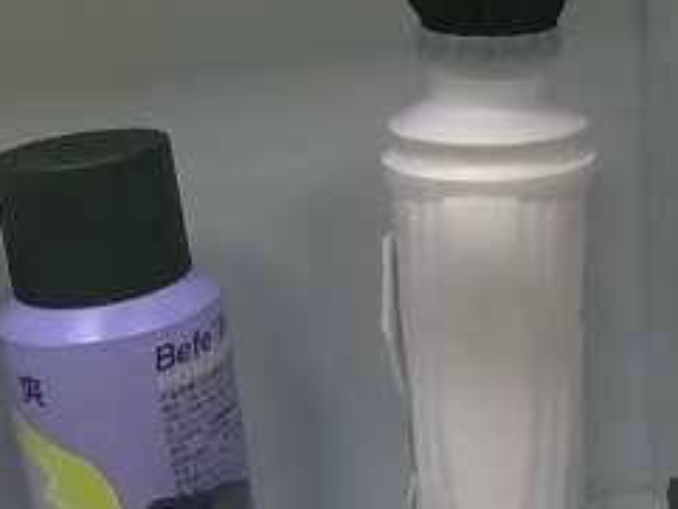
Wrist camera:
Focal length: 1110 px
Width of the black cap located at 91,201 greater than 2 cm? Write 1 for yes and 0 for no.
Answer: 1
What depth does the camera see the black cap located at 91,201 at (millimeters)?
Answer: 203 mm
